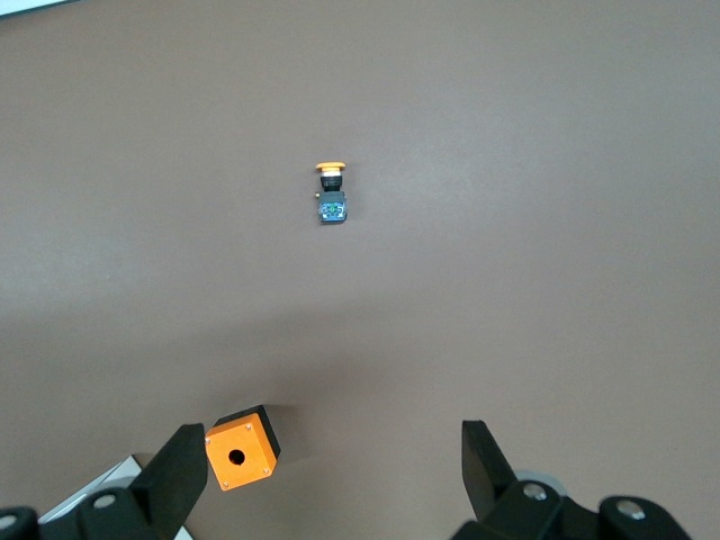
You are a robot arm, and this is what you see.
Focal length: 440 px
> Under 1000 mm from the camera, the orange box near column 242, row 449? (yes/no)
Yes.
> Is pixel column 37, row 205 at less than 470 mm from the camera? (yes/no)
No.
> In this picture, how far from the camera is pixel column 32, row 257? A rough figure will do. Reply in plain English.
Maybe 618 mm.
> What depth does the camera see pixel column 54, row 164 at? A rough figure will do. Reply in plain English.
Depth: 606 mm.
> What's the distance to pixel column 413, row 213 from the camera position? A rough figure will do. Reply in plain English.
Approximately 599 mm.
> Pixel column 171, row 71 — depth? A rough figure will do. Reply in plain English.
591 mm, roughly.
